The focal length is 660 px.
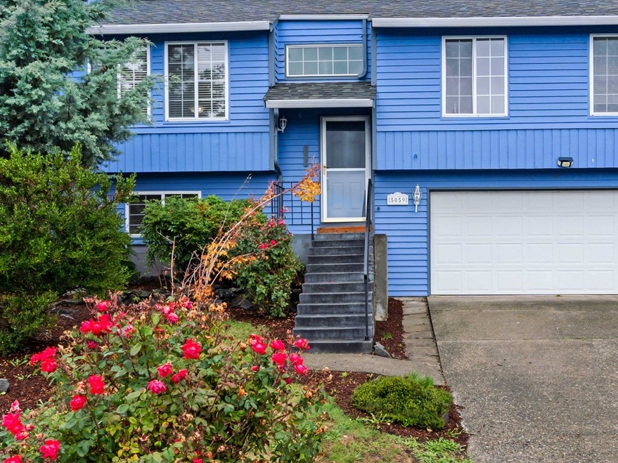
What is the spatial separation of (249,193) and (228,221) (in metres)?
3.16

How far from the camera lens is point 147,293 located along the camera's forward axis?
10.4 metres

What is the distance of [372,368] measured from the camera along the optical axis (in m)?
7.50

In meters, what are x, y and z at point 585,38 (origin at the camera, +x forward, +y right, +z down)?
(12.38, 5.33, -3.71)

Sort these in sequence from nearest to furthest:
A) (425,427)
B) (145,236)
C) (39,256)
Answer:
(425,427)
(39,256)
(145,236)

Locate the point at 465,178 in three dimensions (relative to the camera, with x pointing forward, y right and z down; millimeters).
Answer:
(12591, 3056, -1033)

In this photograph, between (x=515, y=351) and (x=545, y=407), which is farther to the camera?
(x=515, y=351)

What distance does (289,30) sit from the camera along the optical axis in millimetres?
13243

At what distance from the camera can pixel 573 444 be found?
5.31m

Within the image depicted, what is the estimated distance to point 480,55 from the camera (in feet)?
41.4

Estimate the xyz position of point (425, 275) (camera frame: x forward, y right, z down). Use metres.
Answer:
(12.72, 2.29, 0.87)

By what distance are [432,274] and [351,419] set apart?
7456 mm

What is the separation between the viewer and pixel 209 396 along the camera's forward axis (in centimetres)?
279

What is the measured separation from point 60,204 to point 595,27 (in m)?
10.2

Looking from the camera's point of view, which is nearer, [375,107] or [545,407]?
[545,407]

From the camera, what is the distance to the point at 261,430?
3.05 metres

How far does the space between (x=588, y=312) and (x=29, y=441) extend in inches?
383

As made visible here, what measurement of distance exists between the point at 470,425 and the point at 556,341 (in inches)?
138

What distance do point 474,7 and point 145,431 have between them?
1255 centimetres

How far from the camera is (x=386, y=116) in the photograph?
1260cm

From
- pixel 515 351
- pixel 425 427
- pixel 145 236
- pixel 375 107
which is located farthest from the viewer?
pixel 375 107

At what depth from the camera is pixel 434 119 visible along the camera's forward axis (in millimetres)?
12511

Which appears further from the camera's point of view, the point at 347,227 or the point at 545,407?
the point at 347,227
